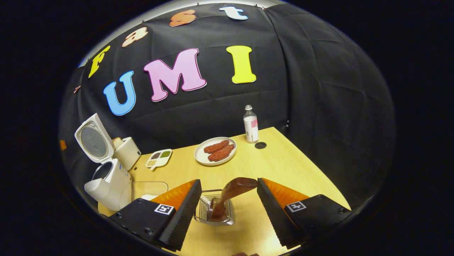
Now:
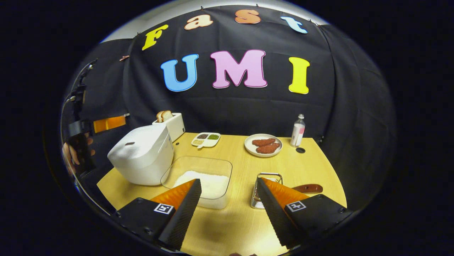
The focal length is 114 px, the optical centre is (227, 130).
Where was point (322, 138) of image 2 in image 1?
[287, 123]
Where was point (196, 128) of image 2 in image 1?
[151, 148]
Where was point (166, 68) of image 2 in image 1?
[108, 92]
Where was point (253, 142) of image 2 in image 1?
[205, 150]
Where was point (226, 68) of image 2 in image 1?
[160, 77]
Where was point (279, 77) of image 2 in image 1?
[219, 71]
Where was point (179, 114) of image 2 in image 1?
[129, 138]
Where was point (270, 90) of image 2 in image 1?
[212, 88]
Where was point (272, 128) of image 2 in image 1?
[227, 128]
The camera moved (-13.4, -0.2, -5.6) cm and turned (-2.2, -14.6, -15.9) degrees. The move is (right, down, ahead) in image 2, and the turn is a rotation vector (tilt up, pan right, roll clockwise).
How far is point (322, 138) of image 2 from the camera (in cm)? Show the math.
Same point in image 1: (287, 123)
Lens distortion: too large to triangulate
Estimated depth ≈ 72.6 cm
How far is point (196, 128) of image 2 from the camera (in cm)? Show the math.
Same point in image 1: (151, 148)
Lens distortion: too large to triangulate
Estimated depth ≈ 86.4 cm
